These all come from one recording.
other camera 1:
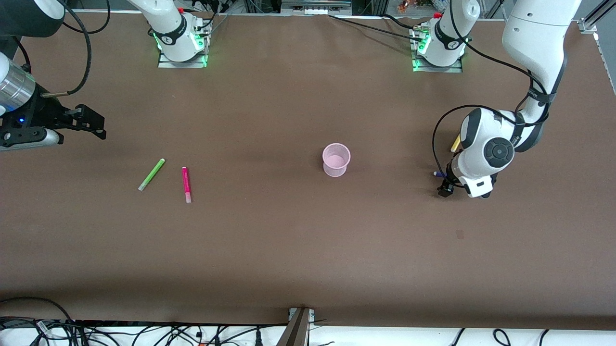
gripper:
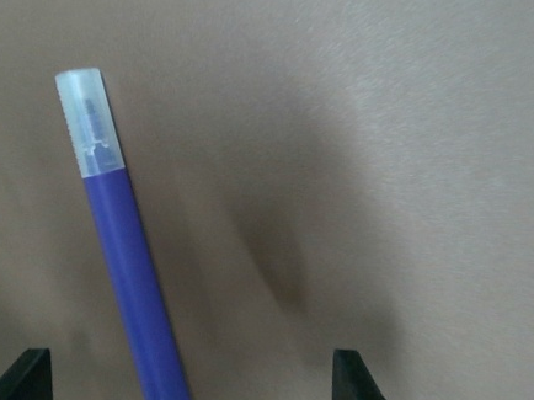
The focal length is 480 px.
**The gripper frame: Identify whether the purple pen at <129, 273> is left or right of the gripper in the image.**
Left.

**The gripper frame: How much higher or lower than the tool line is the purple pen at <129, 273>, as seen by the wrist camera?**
30 mm up.

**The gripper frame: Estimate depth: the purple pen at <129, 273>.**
165 mm.

